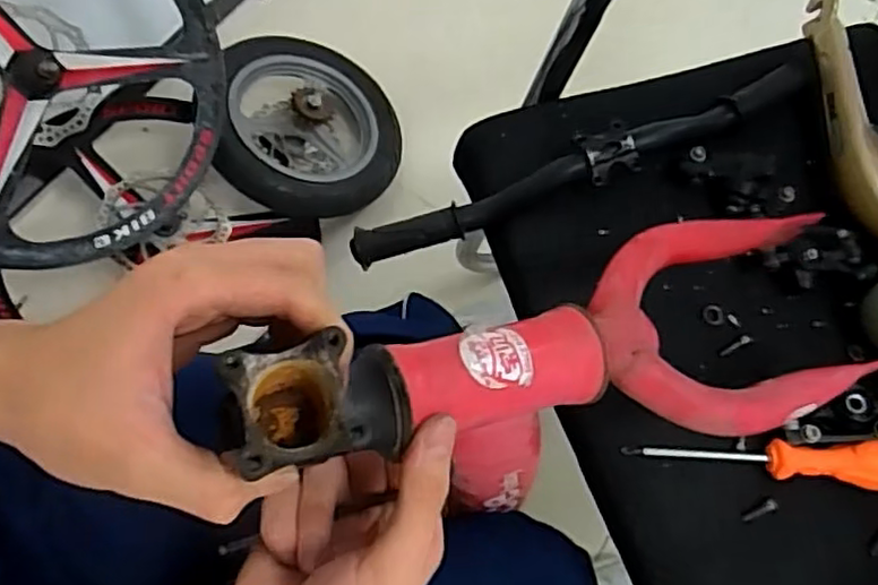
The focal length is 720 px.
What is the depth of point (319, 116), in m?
1.006
